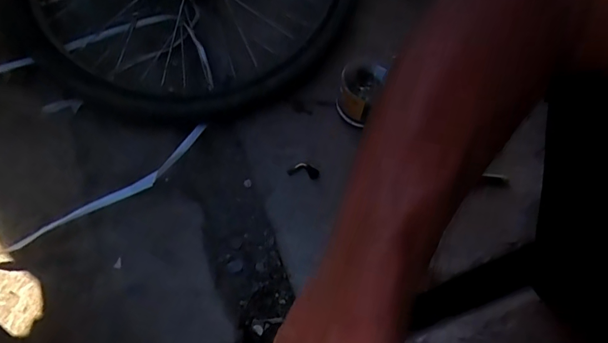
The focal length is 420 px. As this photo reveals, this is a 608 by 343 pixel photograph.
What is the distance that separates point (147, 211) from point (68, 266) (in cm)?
12.1

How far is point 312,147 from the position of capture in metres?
0.616

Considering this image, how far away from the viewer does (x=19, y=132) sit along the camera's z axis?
0.627 meters

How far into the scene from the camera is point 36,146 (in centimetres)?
62.0

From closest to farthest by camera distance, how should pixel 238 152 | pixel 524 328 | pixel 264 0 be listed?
pixel 524 328 < pixel 238 152 < pixel 264 0

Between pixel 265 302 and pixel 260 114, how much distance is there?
0.895 ft

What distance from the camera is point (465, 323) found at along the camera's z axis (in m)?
0.526

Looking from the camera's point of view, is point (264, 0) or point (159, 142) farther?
point (264, 0)

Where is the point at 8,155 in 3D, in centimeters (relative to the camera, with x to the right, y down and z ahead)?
(-43.7, -2.4, 61.6)

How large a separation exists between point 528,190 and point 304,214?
0.317 meters

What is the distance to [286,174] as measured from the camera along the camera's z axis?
23.74 inches

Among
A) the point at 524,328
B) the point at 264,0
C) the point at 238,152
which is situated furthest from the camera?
the point at 264,0

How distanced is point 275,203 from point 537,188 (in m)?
0.368

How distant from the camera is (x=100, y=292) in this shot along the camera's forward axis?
538 mm

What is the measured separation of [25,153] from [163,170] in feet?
0.730

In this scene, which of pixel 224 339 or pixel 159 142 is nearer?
pixel 224 339

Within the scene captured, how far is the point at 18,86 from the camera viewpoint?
2.123 ft

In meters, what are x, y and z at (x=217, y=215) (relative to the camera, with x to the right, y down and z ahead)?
(-0.127, 0.064, 0.612)

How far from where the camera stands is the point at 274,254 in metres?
0.594

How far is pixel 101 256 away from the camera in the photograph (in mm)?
556

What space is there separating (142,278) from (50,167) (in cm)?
22.1

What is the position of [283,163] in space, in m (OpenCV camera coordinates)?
(-0.030, -0.012, 0.609)
